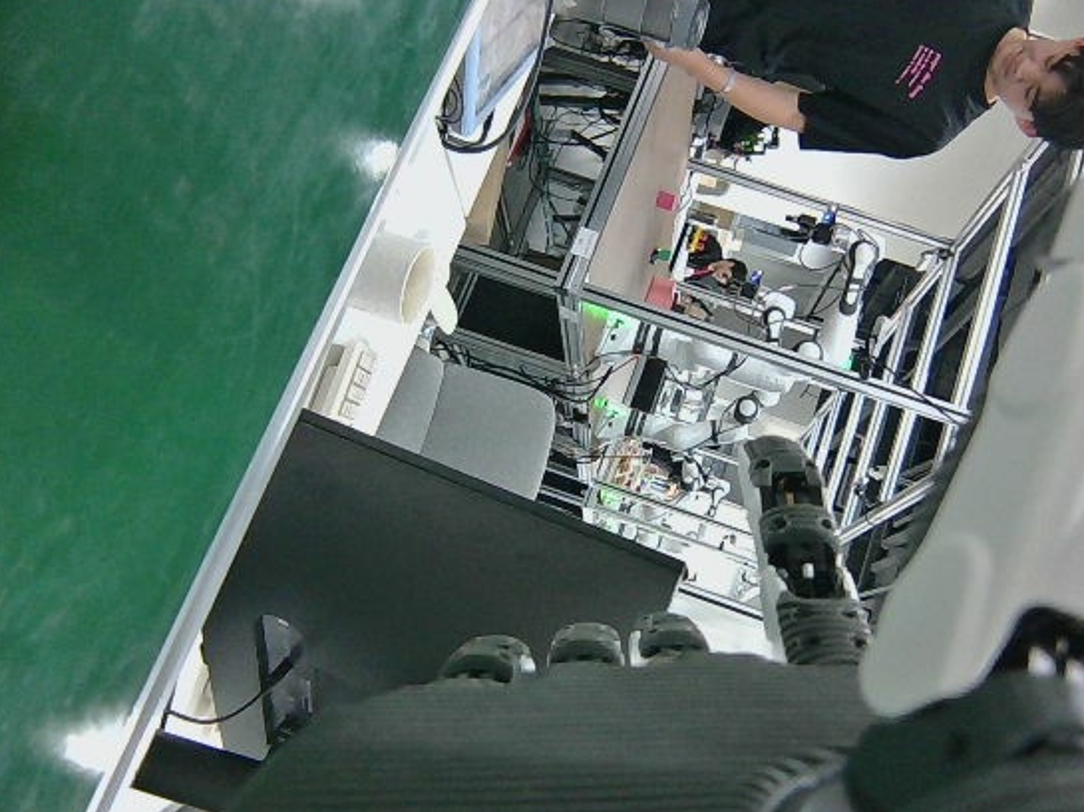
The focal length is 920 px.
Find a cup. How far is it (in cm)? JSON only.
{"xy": [402, 275], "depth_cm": 87.3}
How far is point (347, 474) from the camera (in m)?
0.531
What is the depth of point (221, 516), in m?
0.243
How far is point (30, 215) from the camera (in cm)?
14.6
